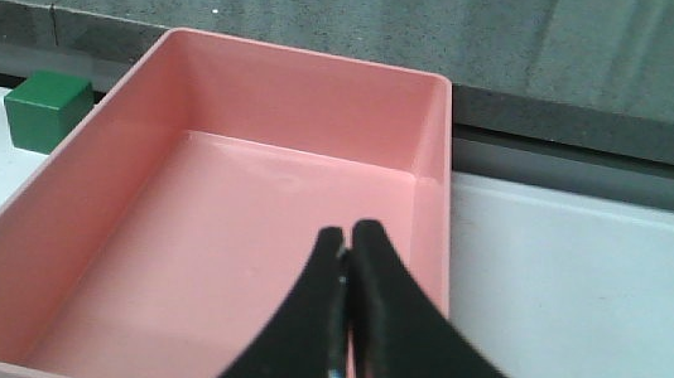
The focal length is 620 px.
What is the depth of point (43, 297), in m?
0.374
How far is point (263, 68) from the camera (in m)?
0.522
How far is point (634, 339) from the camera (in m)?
0.440
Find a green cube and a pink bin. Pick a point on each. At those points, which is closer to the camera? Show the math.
Green cube: pixel (51, 102), depth: about 50.3 cm
Pink bin: pixel (140, 260), depth: about 43.2 cm
Comparison: 43.2 < 50.3
Closer to the camera: pink bin
